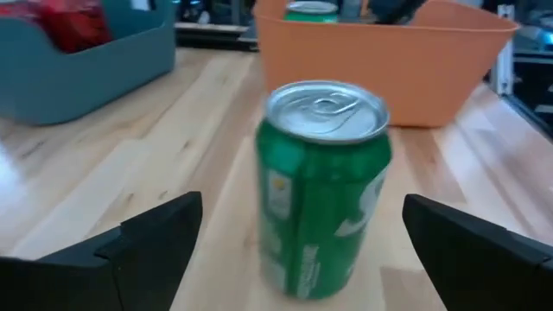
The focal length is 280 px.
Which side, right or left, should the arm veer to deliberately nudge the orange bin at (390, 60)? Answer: right
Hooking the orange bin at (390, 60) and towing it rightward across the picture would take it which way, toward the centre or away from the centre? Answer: away from the centre
